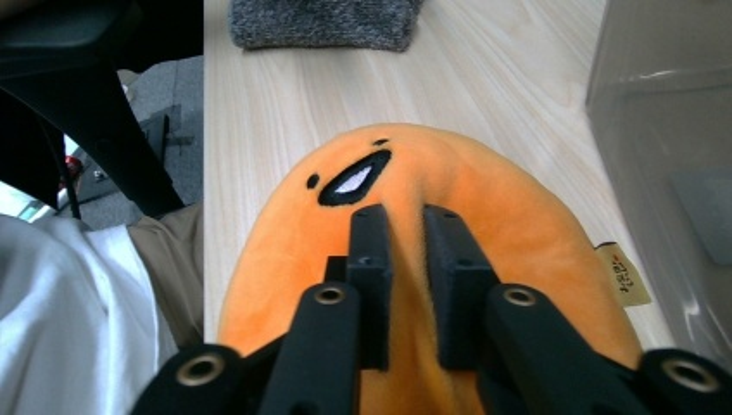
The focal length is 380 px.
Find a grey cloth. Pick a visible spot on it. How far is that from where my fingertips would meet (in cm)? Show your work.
Where the fingertips would meet: pixel (395, 229), depth ≈ 11.2 cm
Grey cloth: pixel (323, 23), depth ≈ 28.8 cm
Forward = object depth - fingertip depth = 28.8 - 11.2 = 17.6 cm
Right of the fingertips ≈ -4.1 cm
Down from the fingertips ≈ -14.8 cm
Distance = √(forward² + right² + down²) = √(17.6² + (-4.1)² + (-14.8)²) = 23.4 cm
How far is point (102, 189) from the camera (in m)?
1.268
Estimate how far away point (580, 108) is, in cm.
22.4
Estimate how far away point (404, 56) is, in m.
0.281
